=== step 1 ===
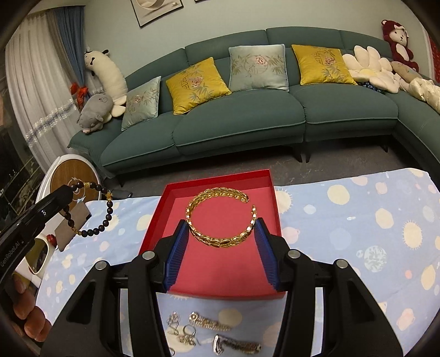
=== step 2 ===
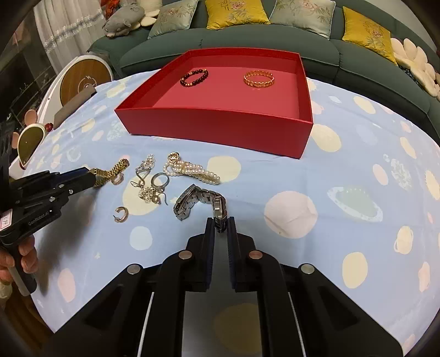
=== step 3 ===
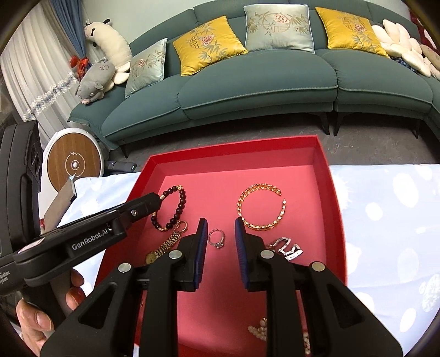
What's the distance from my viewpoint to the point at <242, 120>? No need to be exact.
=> About 1.03 meters
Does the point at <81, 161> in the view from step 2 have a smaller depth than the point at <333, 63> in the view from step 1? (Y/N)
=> Y
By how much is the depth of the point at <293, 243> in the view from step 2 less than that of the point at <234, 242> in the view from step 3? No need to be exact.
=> 0.05 meters
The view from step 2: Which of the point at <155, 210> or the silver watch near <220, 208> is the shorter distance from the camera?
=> The silver watch near <220, 208>
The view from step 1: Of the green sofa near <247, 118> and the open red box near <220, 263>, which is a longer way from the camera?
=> The green sofa
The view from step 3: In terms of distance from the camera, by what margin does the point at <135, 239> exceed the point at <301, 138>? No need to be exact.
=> About 0.03 meters
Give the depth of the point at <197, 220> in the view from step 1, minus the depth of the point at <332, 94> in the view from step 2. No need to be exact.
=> 0.12 meters
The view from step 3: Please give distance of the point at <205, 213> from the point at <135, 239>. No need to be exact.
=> About 0.11 meters
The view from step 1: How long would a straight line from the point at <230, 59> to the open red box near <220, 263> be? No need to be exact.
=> About 1.37 meters
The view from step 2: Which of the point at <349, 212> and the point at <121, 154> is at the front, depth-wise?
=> The point at <349, 212>
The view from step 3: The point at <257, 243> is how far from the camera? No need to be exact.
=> About 0.09 meters
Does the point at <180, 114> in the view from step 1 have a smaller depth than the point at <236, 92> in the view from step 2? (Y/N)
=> N
